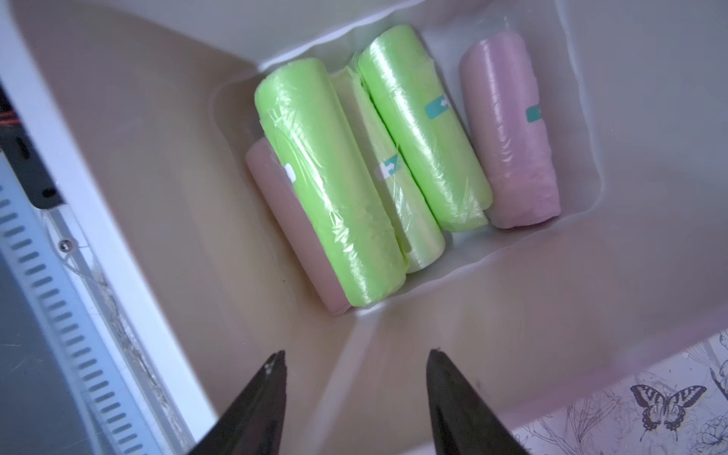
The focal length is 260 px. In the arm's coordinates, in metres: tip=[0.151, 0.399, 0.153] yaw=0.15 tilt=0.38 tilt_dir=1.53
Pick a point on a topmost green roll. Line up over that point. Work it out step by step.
Topmost green roll: pixel (331, 189)
Going straight down, the gripper lands at: (351, 304)
Error right in the image: about -0.013 m
Error up in the image: about 0.064 m
Image right, in the arm's axes = (cos(yaw), sin(yaw)) = (cos(0.15), sin(0.15)) = (0.989, 0.149)
Image up, in the arm's axes = (-sin(yaw), cos(yaw)) = (-0.149, 0.989)
Move = error right * image right + error up * image up = -0.013 * (0.989, 0.149) + 0.064 * (-0.149, 0.989) = (-0.022, 0.061) m
Target = tip + move = (0.151, 0.399) + (-0.022, 0.061) = (0.129, 0.460) m
Distance to move = sqrt((-0.022)^2 + 0.061^2) = 0.065 m
Lined up before moving (within 0.02 m)? 0.065 >= 0.02, so no
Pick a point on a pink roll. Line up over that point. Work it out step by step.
Pink roll: pixel (289, 212)
Going straight down, the gripper lands at: (351, 304)
Error right in the image: about -0.043 m
Error up in the image: about 0.049 m
Image right, in the arm's axes = (cos(yaw), sin(yaw)) = (cos(0.15), sin(0.15)) = (0.989, 0.149)
Image up, in the arm's axes = (-sin(yaw), cos(yaw)) = (-0.149, 0.989)
Move = error right * image right + error up * image up = -0.043 * (0.989, 0.149) + 0.049 * (-0.149, 0.989) = (-0.050, 0.042) m
Target = tip + move = (0.151, 0.399) + (-0.050, 0.042) = (0.101, 0.441) m
Distance to move = sqrt((-0.050)^2 + 0.042^2) = 0.065 m
Lined up before moving (within 0.02 m)? 0.065 >= 0.02, so no
